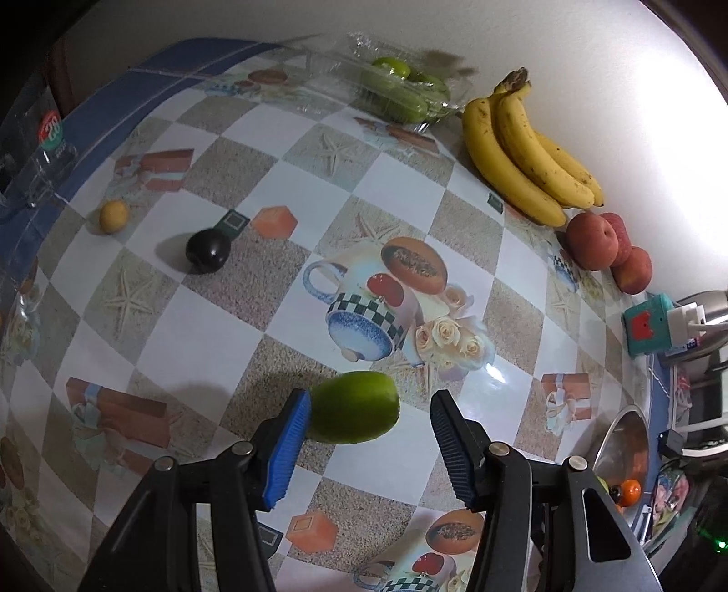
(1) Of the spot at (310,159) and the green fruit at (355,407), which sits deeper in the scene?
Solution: the spot at (310,159)
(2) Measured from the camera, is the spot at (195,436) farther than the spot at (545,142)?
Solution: no
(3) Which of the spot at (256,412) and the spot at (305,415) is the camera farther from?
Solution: the spot at (256,412)
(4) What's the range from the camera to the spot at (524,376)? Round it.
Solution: 0.20 m
